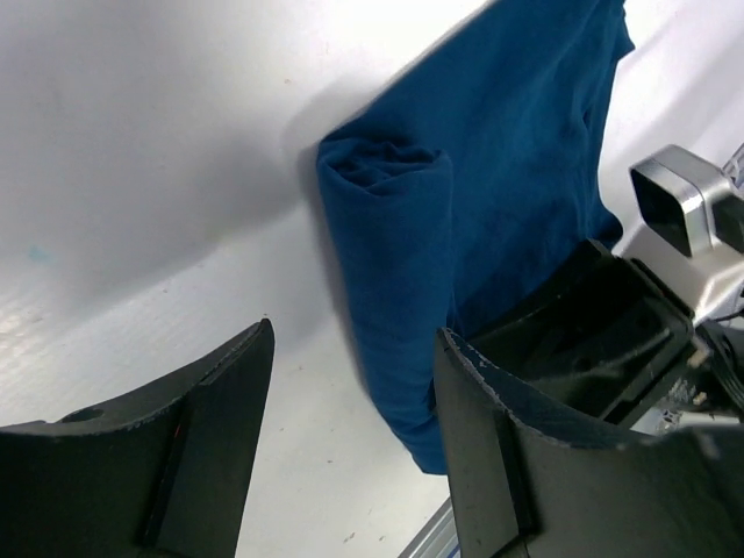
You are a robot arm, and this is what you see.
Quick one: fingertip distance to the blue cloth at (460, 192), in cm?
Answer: 12.8 cm
